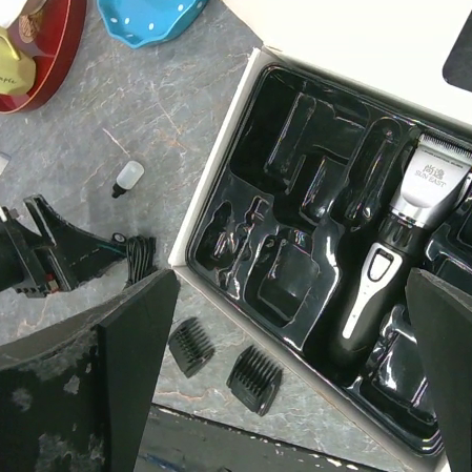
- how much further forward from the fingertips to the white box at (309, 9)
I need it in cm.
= 23.3
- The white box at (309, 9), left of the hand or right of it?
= right
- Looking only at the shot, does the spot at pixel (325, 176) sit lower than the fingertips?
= no
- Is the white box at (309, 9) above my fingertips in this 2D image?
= yes
